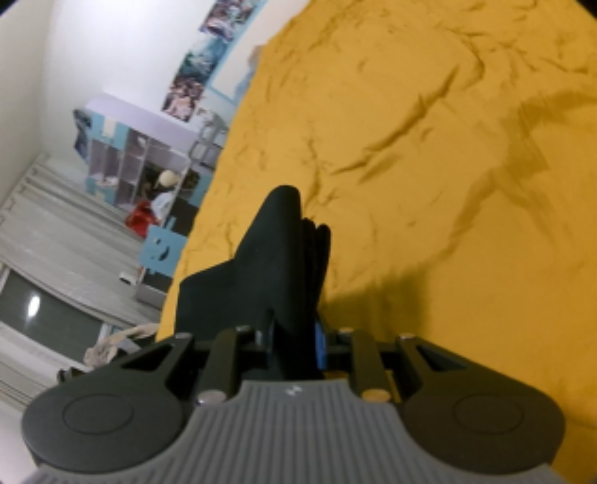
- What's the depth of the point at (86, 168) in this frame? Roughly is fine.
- 2.5 metres
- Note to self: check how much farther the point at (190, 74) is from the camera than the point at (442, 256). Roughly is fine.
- 1.7 metres
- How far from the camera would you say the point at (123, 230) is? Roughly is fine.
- 2.9 metres
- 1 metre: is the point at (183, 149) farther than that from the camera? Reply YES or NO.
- YES
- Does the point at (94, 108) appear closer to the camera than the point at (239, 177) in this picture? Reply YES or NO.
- NO
